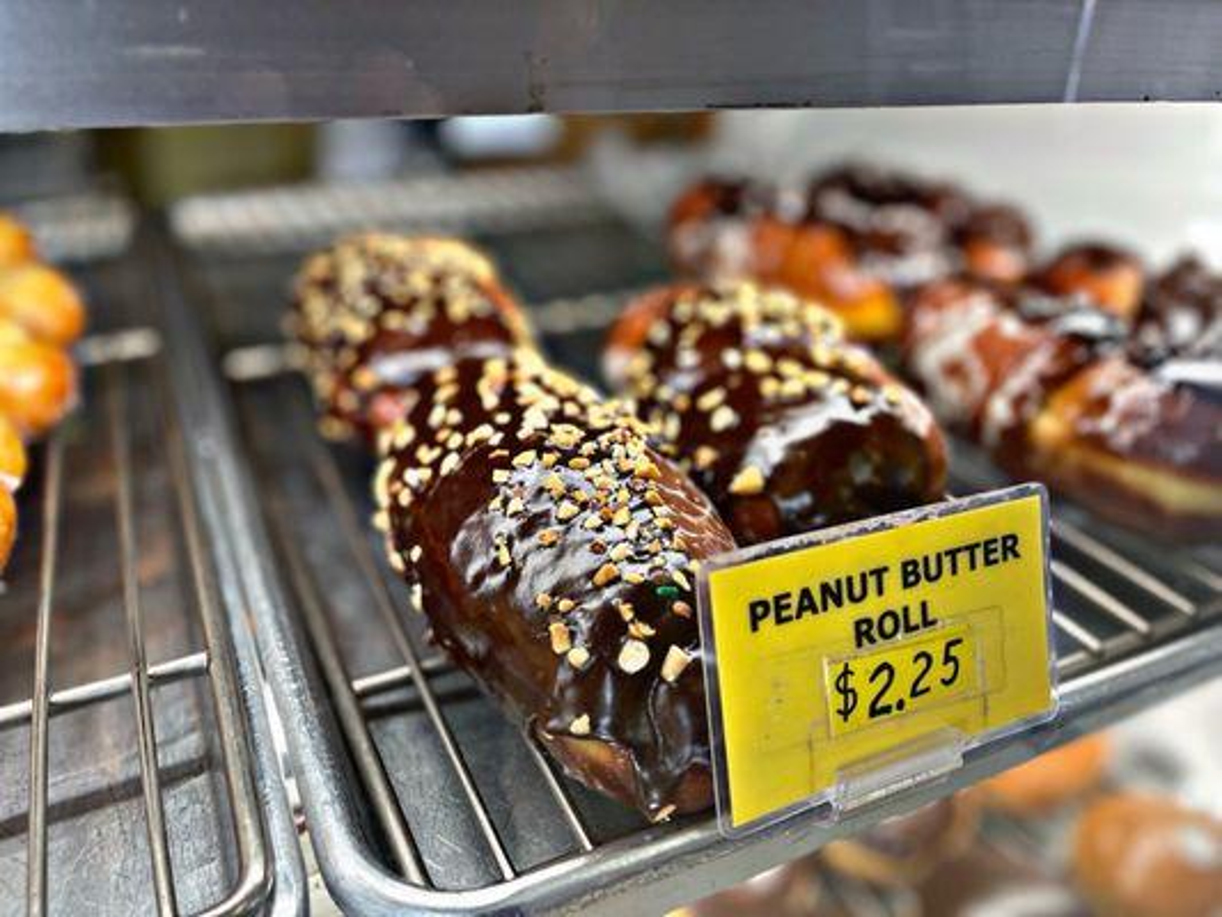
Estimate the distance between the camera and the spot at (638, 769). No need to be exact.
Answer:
40 cm
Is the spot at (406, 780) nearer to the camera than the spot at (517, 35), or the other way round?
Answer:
The spot at (517, 35)
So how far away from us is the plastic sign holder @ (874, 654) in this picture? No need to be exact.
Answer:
40 cm
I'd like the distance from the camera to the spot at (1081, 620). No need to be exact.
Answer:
51 cm
